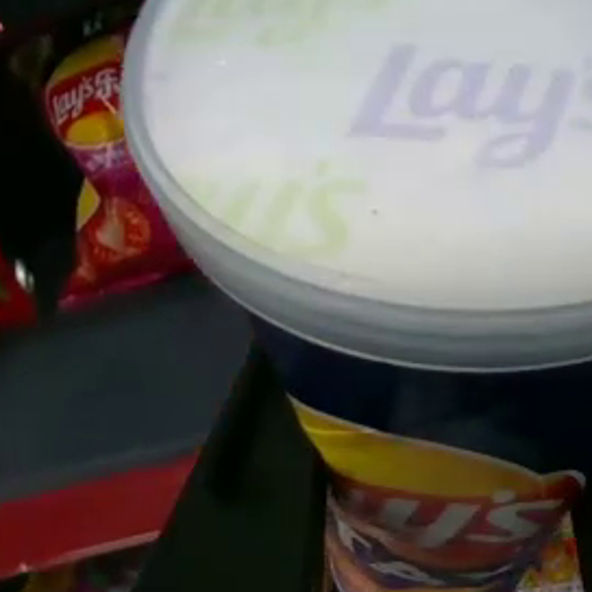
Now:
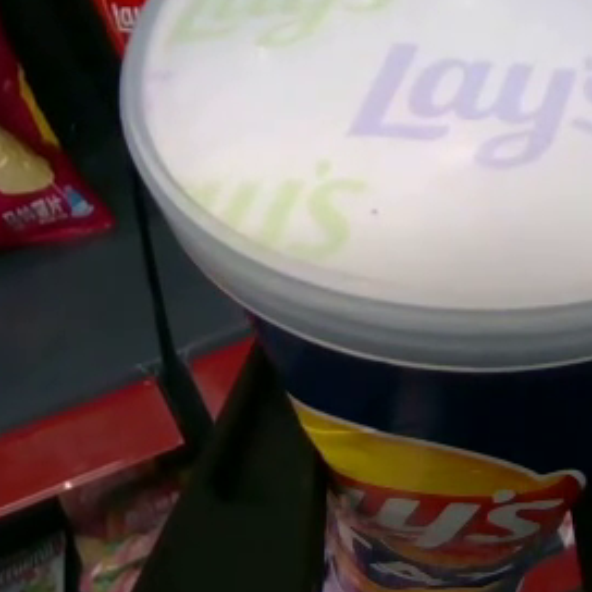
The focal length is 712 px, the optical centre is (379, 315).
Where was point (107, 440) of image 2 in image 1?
hidden
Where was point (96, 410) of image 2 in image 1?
hidden
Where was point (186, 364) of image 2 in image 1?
hidden
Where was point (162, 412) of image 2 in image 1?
hidden
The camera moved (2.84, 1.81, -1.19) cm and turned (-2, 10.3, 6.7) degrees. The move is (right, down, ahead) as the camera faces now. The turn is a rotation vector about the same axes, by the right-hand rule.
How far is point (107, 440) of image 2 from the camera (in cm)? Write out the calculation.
In image 1: hidden, so can't triangulate
Estimated depth ≈ 36.9 cm
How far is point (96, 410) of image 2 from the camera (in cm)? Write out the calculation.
In image 1: hidden, so can't triangulate
Estimated depth ≈ 36.3 cm
